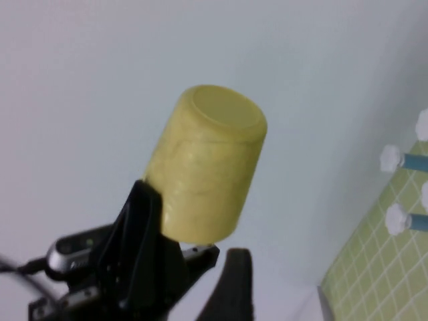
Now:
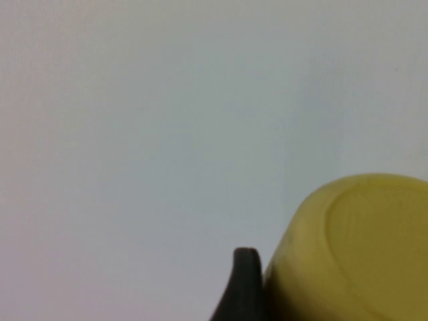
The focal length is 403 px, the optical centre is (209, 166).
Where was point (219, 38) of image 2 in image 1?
out of view
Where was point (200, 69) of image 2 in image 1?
out of view
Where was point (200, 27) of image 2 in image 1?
out of view
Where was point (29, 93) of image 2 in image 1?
out of view
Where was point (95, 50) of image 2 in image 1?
out of view
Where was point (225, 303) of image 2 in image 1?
on the gripper
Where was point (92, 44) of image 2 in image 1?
out of view
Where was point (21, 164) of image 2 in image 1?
out of view
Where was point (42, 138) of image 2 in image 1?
out of view
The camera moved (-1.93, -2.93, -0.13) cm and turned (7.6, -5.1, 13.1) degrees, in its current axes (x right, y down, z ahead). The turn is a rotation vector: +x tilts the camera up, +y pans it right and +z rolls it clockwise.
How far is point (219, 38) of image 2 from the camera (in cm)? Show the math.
Same point in image 1: out of view, so can't triangulate
Depth ≈ 45.4 cm
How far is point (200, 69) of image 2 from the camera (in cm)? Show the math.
Same point in image 1: out of view, so can't triangulate
Depth ≈ 46.0 cm
